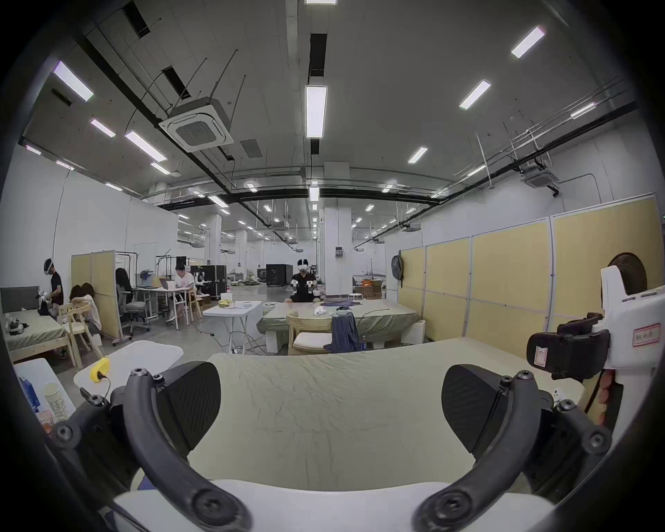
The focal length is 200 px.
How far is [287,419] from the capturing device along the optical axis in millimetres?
616

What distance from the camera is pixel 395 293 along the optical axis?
12.751 feet

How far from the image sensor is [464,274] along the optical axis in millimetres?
1863

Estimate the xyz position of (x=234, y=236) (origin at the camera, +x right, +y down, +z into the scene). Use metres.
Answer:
(-4.583, -1.427, 8.419)

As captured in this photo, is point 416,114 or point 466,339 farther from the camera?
point 416,114

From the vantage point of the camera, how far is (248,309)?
1712 mm

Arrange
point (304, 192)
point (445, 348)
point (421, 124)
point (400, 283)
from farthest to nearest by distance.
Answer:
point (304, 192), point (421, 124), point (400, 283), point (445, 348)

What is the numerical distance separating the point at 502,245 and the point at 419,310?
1.740 meters

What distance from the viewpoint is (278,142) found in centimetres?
552.1

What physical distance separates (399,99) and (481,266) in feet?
15.350

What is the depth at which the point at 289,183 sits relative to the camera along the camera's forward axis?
712.7 centimetres

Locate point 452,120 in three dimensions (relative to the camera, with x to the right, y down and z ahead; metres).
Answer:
(3.449, -4.241, 3.941)

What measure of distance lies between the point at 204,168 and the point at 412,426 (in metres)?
5.836

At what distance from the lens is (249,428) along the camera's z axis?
1.762 feet

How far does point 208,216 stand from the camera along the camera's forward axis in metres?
7.574

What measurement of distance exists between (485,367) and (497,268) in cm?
101.8

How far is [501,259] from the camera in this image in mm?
1346

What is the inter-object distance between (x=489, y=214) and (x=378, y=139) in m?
5.336

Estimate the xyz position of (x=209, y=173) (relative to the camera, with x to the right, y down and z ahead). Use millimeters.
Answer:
(-3294, -2514, 4246)

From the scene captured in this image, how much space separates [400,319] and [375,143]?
237.17 inches

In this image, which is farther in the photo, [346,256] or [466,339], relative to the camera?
[346,256]

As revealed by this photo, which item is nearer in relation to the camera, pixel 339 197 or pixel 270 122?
pixel 270 122

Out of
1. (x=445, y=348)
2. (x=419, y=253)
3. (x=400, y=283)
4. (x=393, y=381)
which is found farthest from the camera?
(x=400, y=283)
